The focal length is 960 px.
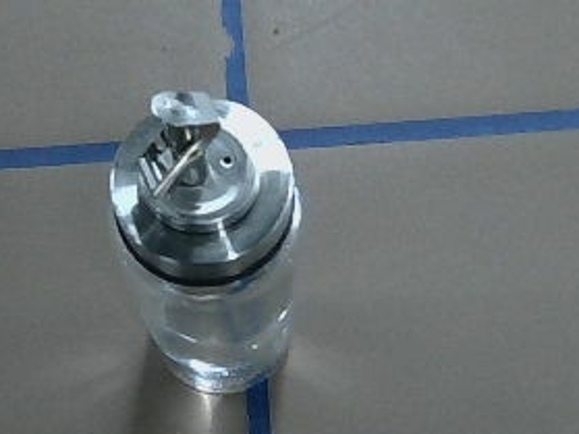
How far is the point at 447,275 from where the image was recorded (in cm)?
43.5

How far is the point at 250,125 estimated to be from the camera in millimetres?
269

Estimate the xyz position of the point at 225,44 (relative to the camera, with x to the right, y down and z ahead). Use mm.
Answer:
(-32, -84, 470)

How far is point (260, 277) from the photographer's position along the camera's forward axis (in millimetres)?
281

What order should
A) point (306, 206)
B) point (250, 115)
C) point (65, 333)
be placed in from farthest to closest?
point (306, 206)
point (65, 333)
point (250, 115)

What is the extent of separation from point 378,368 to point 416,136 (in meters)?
0.11

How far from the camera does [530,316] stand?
16.98 inches

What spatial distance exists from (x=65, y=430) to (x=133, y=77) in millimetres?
172

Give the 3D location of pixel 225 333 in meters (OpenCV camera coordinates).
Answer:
(-0.021, 0.039, 0.317)

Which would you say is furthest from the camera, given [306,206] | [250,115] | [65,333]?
[306,206]

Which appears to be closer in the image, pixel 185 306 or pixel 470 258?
pixel 185 306

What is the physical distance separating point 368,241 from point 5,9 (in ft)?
0.70

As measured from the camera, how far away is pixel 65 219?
1.425ft

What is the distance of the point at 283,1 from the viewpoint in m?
0.48

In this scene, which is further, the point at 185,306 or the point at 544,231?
the point at 544,231

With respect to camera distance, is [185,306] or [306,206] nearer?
[185,306]

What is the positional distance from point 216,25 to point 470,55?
4.77 inches

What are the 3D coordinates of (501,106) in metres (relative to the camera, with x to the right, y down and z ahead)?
(0.097, -0.051, 0.466)

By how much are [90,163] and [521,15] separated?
0.22 m

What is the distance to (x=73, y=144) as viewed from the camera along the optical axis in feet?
1.47

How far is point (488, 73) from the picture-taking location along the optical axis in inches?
18.56

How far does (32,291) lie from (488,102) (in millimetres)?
229

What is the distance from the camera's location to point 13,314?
417 mm
